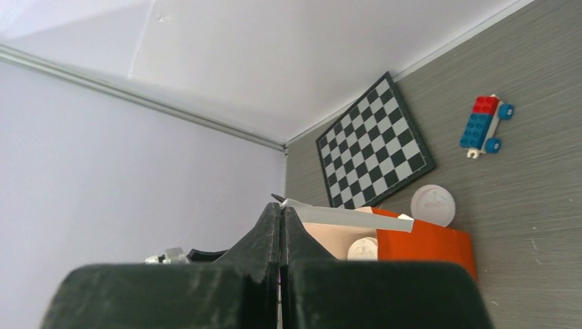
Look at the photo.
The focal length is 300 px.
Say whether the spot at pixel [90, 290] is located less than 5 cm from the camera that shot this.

yes

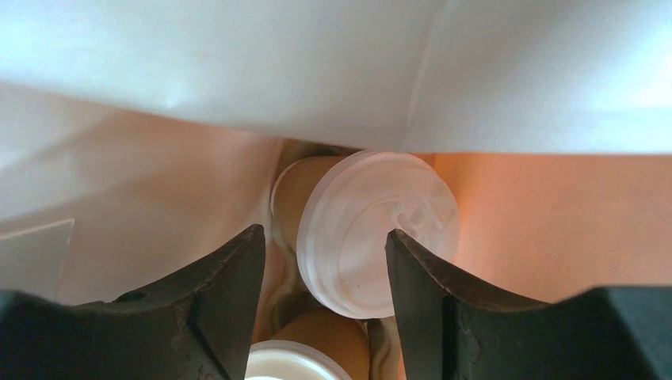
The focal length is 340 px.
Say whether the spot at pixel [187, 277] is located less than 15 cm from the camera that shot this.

yes

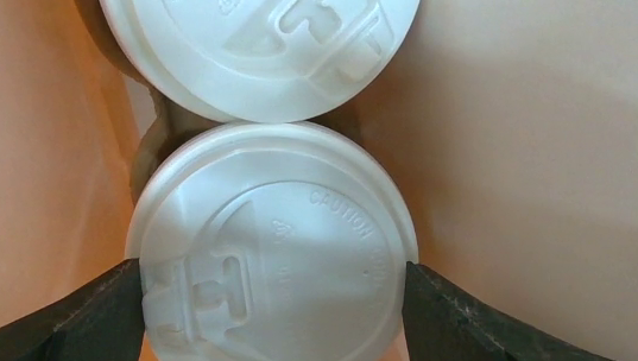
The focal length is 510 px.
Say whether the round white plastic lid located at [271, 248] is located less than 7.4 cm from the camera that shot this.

no

